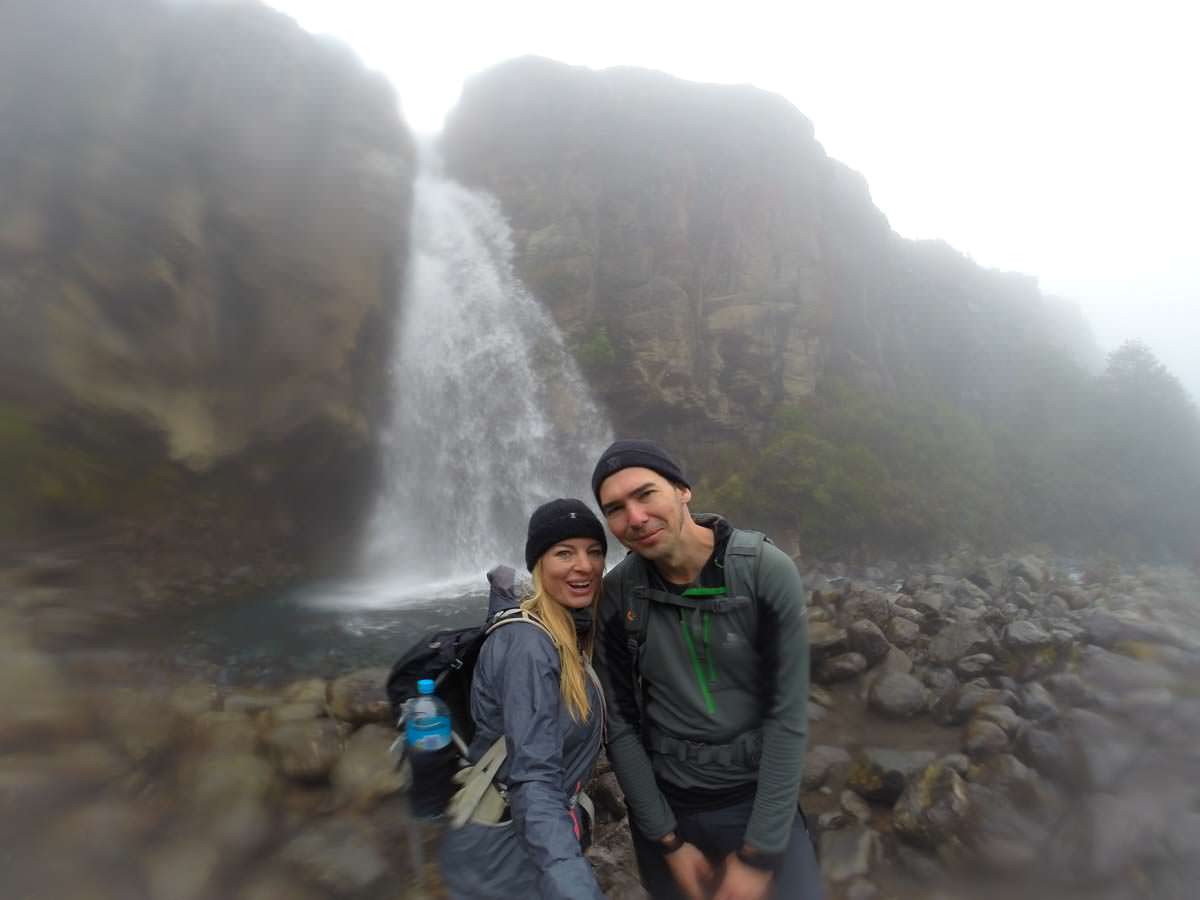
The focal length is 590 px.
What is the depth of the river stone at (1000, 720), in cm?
475.8
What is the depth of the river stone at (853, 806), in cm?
413.7
